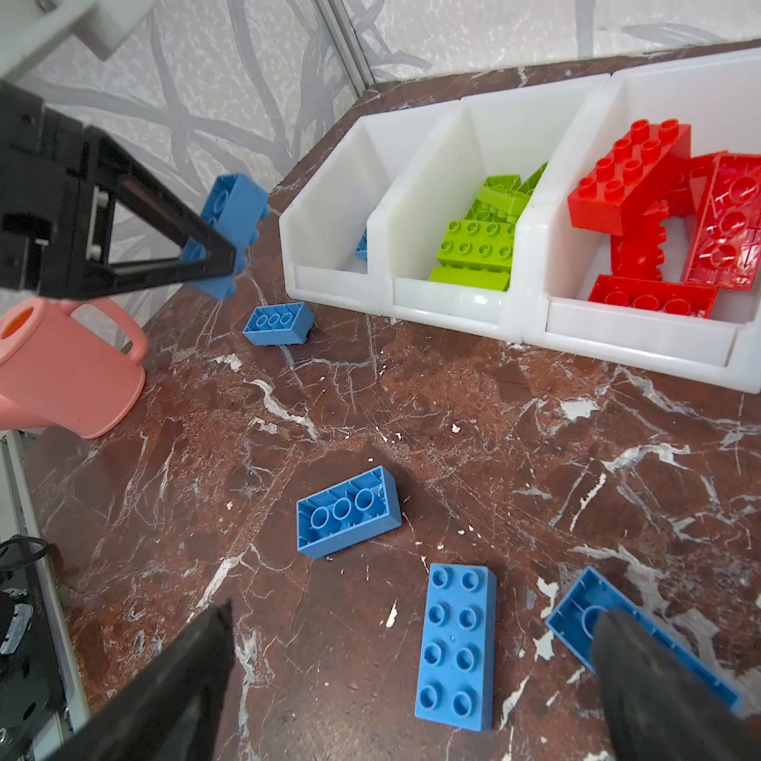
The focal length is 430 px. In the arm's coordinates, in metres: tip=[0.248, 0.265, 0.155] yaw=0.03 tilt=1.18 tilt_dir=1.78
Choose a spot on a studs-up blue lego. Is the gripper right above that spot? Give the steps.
Studs-up blue lego: pixel (458, 652)
Going straight down, the gripper lands at: (531, 690)
Error right in the image: about -0.026 m
Error up in the image: about 0.014 m
Image right, in the arm's axes = (cos(yaw), sin(yaw)) = (cos(0.03), sin(0.03)) = (1.000, 0.030)
Image up, in the arm's axes = (-sin(yaw), cos(yaw)) = (-0.030, 1.000)
Move = error right * image right + error up * image up = -0.026 * (1.000, 0.030) + 0.014 * (-0.030, 1.000) = (-0.026, 0.013) m
Target = tip + move = (0.248, 0.265) + (-0.026, 0.013) = (0.222, 0.278) m
Distance to move = sqrt((-0.026)^2 + 0.013^2) = 0.029 m
Lined up (within 0.02 m)? 0.029 >= 0.02, so no
